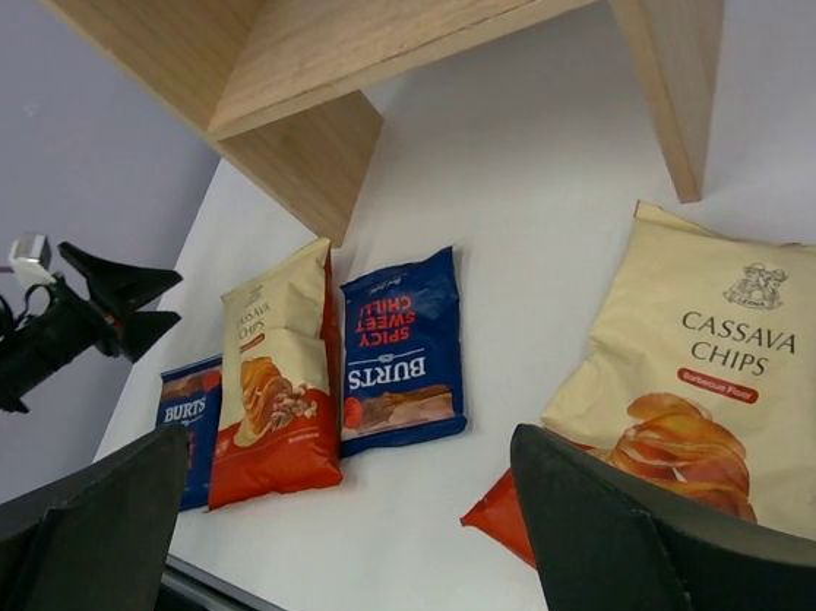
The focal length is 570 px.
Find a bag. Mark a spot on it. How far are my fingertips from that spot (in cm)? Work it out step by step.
Where the fingertips would meet: pixel (347, 431), depth ≈ 14.9 cm
Bag: pixel (404, 401), depth ≈ 52.0 cm
Forward = object depth − fingertip depth = 52.0 − 14.9 = 37.1 cm
Right of the fingertips ≈ 4.7 cm
Down from the fingertips ≈ 2.1 cm
Total distance = √(forward² + right² + down²) = √(37.1² + 4.7² + 2.1²) = 37.5 cm
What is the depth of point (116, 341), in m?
0.606
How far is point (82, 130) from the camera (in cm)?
87.1
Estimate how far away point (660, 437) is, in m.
0.361
